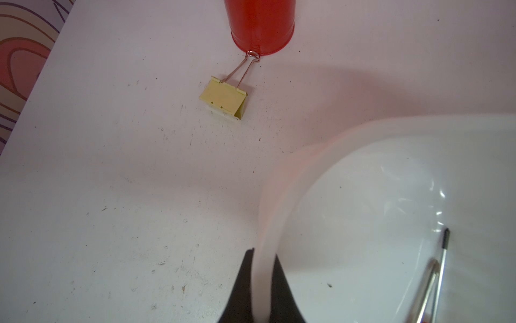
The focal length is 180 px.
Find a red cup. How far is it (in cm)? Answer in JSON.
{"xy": [260, 19], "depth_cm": 21.0}
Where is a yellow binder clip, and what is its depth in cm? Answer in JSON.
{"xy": [223, 97], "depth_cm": 21.4}
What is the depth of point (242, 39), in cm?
24.3
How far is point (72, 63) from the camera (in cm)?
28.2
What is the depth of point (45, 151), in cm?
24.7
